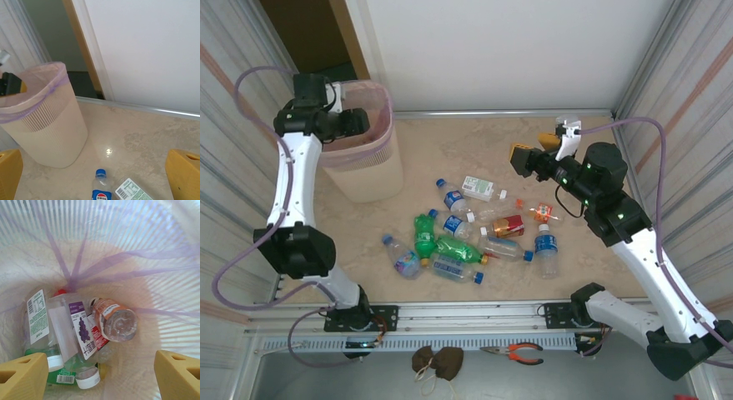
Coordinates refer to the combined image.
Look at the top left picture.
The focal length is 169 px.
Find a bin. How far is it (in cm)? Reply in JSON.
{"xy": [42, 123], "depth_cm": 47.0}
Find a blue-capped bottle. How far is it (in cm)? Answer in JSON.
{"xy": [101, 189], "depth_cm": 43.7}
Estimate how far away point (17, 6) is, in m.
0.765
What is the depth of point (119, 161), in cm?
54.4
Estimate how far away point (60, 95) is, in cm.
50.8
